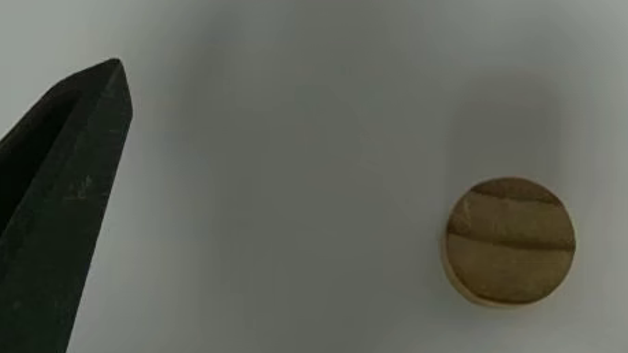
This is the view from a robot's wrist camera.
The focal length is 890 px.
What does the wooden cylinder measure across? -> ~0.035 m
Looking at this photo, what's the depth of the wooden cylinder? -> ~0.237 m
